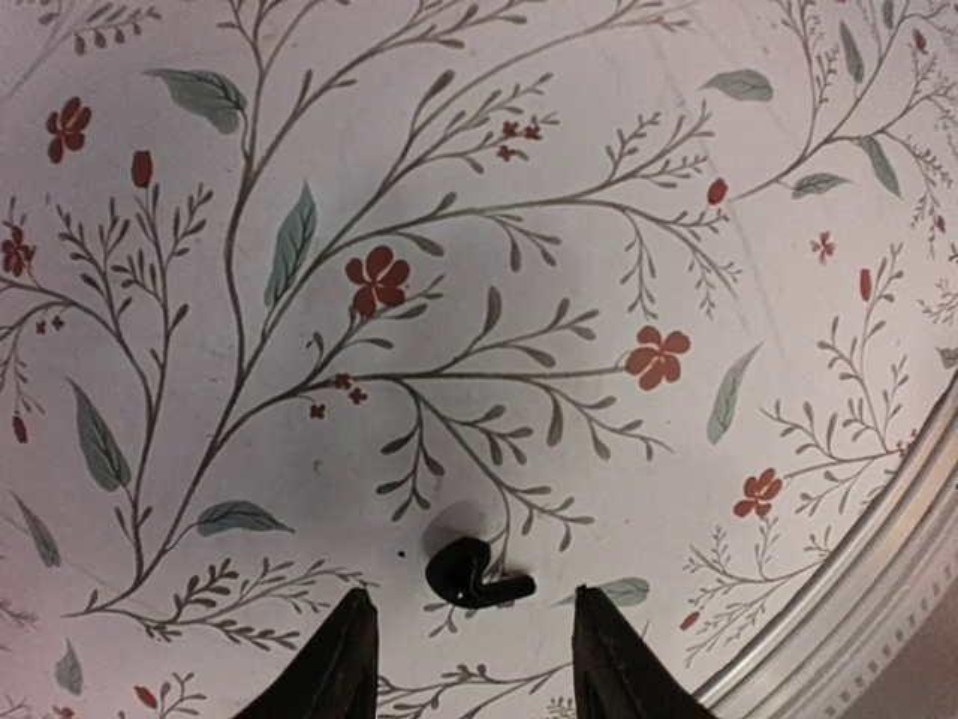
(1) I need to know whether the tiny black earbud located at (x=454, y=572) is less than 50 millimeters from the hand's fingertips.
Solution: yes
